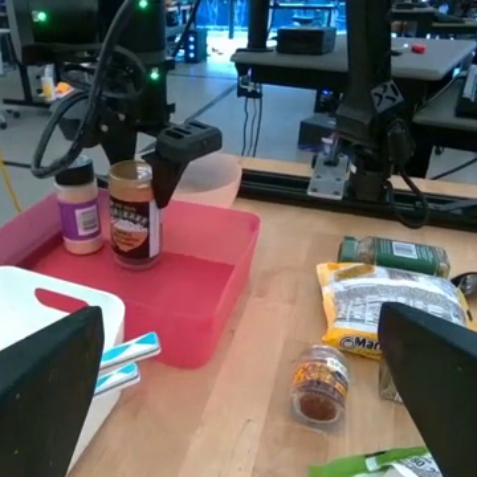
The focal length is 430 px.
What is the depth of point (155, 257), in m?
0.492
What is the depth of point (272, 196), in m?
0.650
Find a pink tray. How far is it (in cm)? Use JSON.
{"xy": [178, 296], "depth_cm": 45.5}
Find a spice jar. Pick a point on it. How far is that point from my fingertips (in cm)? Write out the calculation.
Where the fingertips would meet: at (238, 317), depth: about 11.0 cm
Spice jar: at (76, 179), depth: about 47.4 cm
Ahead = object depth - fingertip depth = 47.4 - 11.0 = 36.4 cm
Right of the fingertips: about -14.5 cm
Down from the fingertips: about -8.9 cm
Total distance = sqrt(ahead^2 + right^2 + down^2) = sqrt(36.4^2 + (-14.5)^2 + (-8.9)^2) = 40.2 cm
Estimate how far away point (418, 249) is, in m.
0.454
